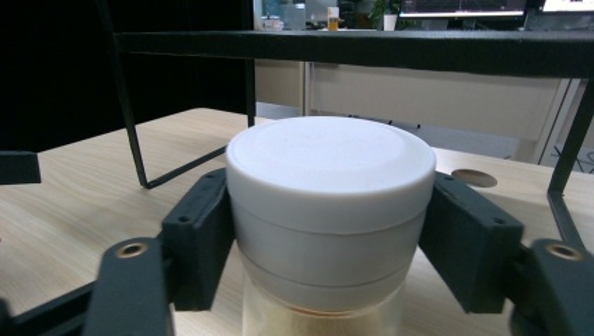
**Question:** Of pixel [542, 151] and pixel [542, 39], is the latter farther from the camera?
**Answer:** no

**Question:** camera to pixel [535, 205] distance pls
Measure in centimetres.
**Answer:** 27.7

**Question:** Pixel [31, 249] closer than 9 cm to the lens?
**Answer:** no

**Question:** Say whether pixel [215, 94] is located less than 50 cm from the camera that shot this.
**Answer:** no

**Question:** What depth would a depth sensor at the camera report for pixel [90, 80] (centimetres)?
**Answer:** 92.9

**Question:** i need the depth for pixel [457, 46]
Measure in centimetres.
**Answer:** 12.7

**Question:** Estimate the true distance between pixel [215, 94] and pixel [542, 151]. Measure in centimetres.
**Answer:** 130.7

